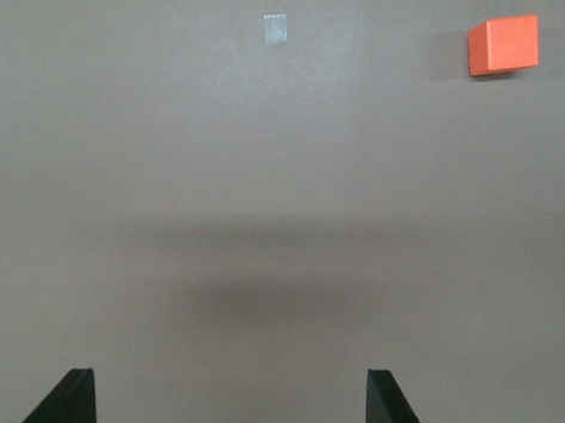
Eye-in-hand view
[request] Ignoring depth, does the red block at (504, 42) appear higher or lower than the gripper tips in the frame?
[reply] Higher
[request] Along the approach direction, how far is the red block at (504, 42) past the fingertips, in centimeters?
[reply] 31
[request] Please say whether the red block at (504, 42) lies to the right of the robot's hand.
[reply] Yes
